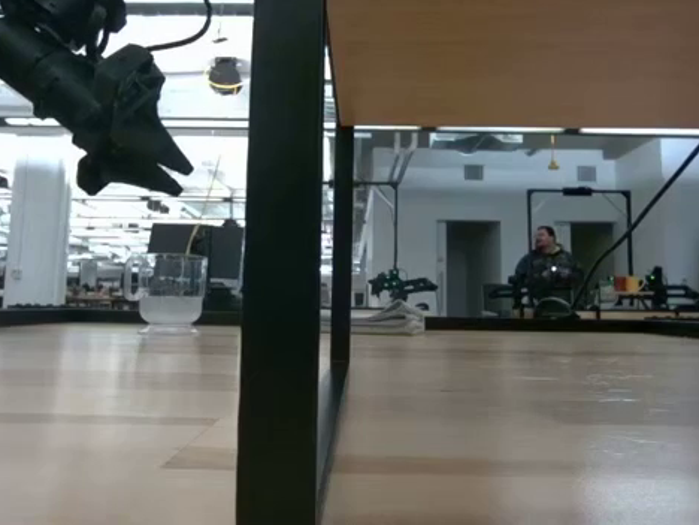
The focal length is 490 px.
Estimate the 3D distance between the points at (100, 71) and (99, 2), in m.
0.13
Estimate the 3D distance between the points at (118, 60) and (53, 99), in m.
0.09
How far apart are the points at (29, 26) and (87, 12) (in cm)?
5.1
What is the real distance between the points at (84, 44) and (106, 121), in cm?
9.2
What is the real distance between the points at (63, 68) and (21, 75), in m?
0.04
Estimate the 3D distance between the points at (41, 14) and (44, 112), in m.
0.09
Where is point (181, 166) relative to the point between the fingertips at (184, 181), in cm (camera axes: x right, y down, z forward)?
0.5, -1.1, -2.3
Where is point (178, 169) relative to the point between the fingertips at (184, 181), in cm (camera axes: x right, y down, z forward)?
0.3, -0.7, -2.6
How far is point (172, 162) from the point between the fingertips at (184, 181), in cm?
3.2
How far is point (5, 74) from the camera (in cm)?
43.4
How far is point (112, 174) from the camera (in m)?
0.48
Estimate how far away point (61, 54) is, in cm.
44.5
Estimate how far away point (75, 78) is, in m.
0.44
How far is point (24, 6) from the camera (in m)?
0.45
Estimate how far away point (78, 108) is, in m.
0.44
